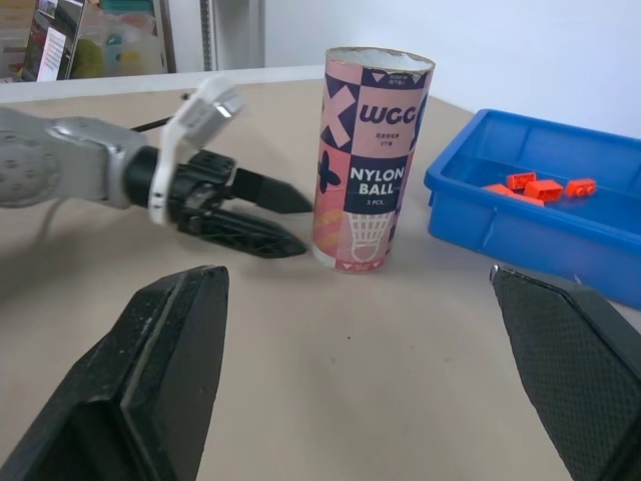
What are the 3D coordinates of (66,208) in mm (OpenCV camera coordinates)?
(-215, -27, 325)

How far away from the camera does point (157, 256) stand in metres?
0.288

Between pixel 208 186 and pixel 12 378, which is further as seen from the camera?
pixel 208 186

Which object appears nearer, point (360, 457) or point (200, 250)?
point (360, 457)

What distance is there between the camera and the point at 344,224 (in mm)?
275

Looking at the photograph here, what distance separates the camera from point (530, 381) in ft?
0.277

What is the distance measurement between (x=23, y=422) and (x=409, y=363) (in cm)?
19.9

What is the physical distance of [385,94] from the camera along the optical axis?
225 mm

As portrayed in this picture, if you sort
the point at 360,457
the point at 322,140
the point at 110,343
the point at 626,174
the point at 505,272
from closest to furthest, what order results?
the point at 110,343
the point at 505,272
the point at 360,457
the point at 322,140
the point at 626,174

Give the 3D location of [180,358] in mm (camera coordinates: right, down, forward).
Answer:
(-23, 19, 64)

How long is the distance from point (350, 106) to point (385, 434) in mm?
181

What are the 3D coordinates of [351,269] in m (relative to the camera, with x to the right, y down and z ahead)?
(0.020, 0.021, 0.294)

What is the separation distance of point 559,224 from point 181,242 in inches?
10.89

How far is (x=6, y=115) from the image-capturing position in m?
0.244

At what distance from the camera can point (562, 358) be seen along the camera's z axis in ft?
0.240

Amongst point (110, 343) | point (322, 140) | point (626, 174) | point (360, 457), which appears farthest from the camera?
point (626, 174)

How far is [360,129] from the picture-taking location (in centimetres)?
23.7

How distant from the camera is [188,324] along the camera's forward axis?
0.223 feet

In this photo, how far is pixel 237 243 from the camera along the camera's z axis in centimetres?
27.8

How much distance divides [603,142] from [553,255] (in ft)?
0.720

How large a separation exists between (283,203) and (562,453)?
0.932 ft

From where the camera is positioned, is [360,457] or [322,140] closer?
[360,457]
